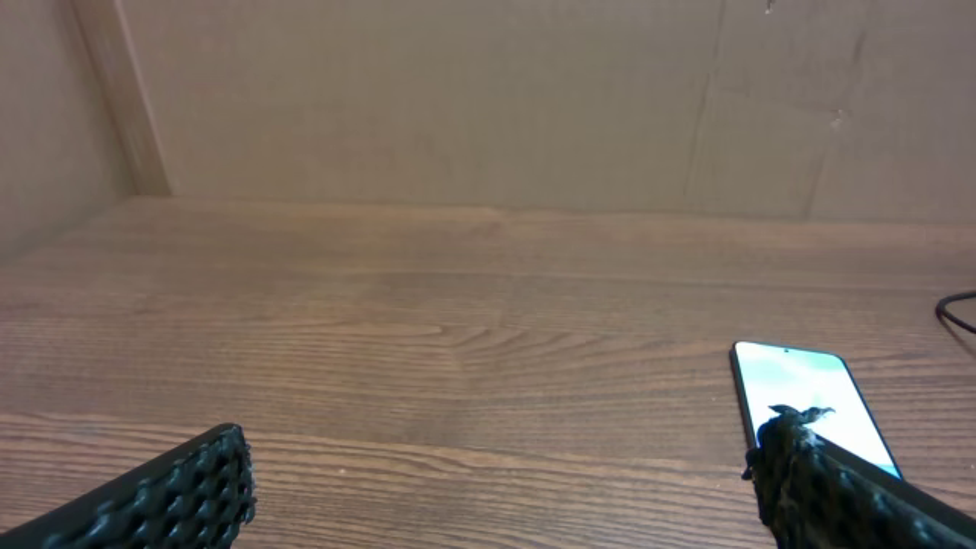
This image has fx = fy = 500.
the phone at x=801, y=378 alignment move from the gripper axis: Right by 21.6 centimetres, down by 14.2 centimetres.
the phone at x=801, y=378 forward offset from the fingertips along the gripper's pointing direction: 20.4 centimetres.
